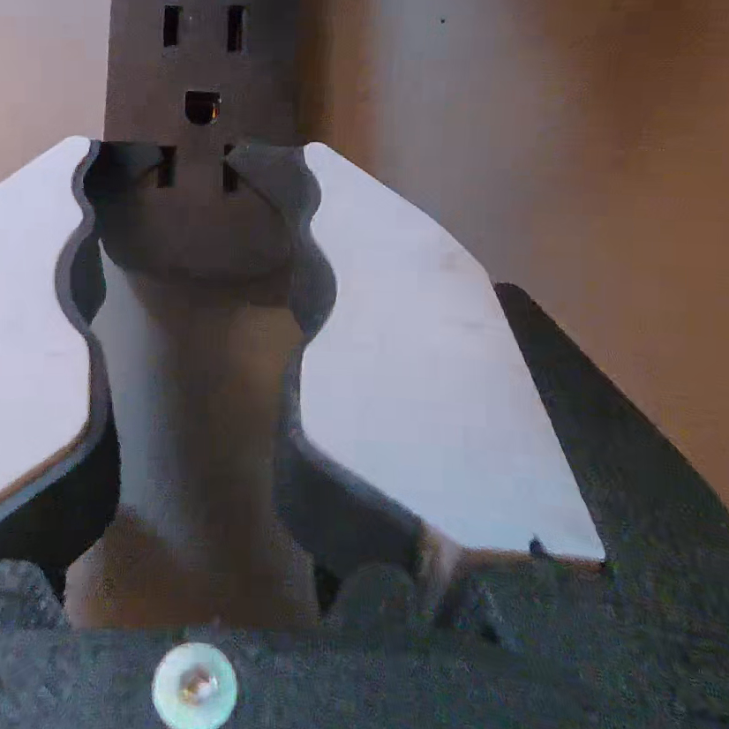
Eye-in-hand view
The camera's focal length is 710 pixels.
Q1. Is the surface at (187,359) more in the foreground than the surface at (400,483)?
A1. no

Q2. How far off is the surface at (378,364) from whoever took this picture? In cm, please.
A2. 8.6 cm

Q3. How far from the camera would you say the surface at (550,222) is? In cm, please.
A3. 17.7 cm

